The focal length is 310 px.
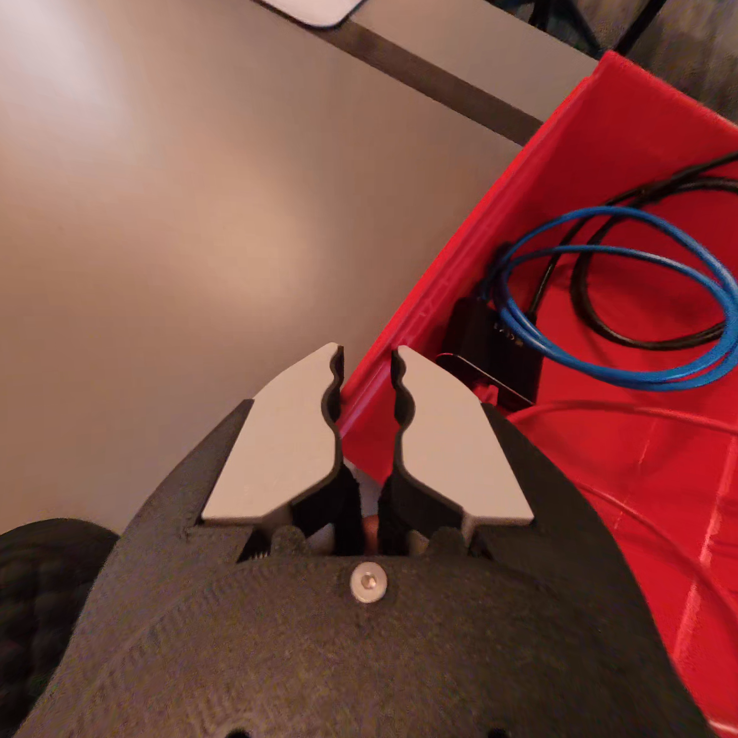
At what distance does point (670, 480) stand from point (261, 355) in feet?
0.96

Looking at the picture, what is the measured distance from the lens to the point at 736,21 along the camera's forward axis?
1872 mm

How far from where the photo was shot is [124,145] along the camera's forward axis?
24.5cm

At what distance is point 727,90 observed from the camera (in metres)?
1.66

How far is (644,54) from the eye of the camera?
1646 millimetres

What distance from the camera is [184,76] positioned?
0.896 ft

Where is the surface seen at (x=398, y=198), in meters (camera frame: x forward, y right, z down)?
(0.270, 0.026, -0.148)

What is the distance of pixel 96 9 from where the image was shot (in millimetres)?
280

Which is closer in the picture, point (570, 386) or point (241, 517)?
point (241, 517)

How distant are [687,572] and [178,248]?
38.2cm

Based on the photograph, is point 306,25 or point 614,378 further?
point 306,25

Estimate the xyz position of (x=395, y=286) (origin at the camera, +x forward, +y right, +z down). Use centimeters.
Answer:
(24.5, 2.1, -6.6)

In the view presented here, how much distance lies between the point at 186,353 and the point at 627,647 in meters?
0.23

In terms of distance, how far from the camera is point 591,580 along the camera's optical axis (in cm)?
5.4

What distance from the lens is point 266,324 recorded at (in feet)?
0.73

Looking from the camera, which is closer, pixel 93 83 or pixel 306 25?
pixel 93 83

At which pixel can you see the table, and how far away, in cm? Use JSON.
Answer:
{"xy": [160, 200], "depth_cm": 23.7}

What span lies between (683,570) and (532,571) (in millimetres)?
208
